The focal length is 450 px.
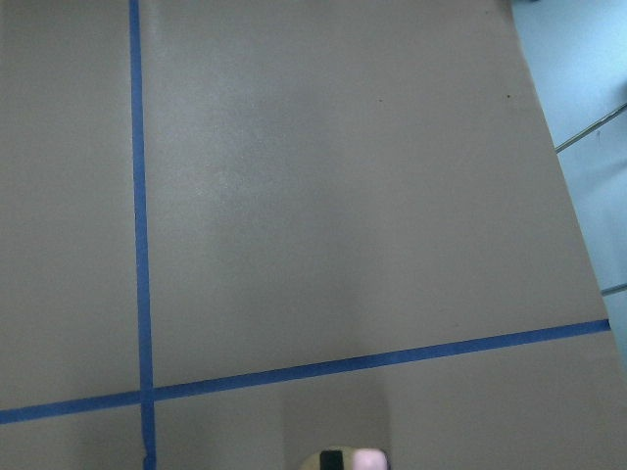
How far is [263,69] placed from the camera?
0.449 meters

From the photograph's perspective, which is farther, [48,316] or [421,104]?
[421,104]

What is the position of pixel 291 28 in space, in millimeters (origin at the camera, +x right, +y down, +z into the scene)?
(-24, -210, 464)

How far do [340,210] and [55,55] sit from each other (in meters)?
0.313

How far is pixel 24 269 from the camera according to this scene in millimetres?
375

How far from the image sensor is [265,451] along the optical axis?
35.1 cm

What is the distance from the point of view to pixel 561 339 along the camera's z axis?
1.295 ft

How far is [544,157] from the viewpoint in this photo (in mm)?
445

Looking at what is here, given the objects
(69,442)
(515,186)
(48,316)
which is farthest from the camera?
(515,186)

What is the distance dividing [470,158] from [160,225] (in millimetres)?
296

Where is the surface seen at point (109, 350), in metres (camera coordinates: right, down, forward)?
(-0.165, 0.094, 0.363)

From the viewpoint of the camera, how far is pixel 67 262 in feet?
1.246

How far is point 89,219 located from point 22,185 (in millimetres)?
68

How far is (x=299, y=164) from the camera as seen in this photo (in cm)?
42.2

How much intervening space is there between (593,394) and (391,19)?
406 mm

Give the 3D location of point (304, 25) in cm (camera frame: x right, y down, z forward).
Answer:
(-1.1, -21.4, 46.7)

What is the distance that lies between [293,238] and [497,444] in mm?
238

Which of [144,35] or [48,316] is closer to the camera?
[48,316]

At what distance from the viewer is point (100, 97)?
1.399 ft

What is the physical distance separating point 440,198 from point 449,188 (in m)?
0.014

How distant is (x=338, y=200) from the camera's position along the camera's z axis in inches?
16.35

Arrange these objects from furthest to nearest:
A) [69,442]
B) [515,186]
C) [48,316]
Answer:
1. [515,186]
2. [48,316]
3. [69,442]
